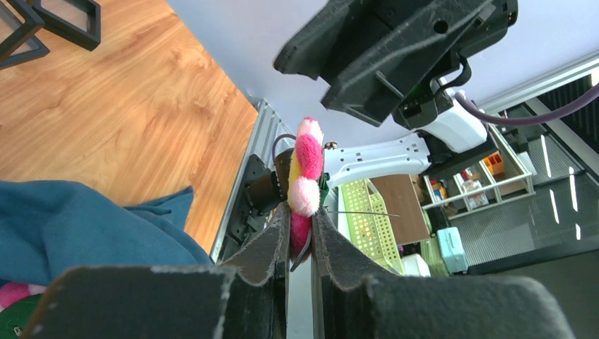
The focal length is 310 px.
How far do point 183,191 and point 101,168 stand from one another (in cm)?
10.7

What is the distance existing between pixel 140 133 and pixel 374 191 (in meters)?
0.838

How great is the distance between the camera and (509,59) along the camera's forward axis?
67.2 centimetres

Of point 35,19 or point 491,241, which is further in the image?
point 491,241

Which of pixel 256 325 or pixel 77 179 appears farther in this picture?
pixel 77 179

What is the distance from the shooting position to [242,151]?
0.601m

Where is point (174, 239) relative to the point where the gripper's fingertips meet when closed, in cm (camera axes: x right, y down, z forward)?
(-11.5, 4.3, 12.2)

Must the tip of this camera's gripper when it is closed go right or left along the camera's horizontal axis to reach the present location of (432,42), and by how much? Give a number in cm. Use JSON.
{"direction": "right", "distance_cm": 7.5}

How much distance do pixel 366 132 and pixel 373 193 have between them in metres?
0.335

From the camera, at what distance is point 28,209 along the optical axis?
206 mm

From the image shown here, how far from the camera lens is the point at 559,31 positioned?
626 mm

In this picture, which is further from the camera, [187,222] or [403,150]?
[403,150]

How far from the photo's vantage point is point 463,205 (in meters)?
4.416

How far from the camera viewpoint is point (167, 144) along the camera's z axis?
1.436 ft

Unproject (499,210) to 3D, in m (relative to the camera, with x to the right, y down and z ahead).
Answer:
(2.709, 0.535, 4.213)

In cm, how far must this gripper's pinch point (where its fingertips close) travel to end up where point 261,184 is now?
38.8

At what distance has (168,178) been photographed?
416 mm

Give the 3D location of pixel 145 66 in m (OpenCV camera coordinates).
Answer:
(-0.243, -0.162, 0.461)

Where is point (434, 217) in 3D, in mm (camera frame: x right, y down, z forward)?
(1854, 644, 4376)

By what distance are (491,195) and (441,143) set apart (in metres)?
4.528

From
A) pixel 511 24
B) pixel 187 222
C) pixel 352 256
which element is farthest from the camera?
pixel 187 222

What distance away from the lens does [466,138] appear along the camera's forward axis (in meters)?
0.458

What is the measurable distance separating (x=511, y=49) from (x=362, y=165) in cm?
46.6

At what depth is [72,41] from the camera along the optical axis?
36.6 cm

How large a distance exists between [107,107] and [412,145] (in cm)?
44.8

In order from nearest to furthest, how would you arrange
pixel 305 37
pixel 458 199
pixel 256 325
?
pixel 256 325 < pixel 305 37 < pixel 458 199

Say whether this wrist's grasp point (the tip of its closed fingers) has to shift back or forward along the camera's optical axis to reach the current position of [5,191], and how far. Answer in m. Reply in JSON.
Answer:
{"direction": "forward", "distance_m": 0.051}
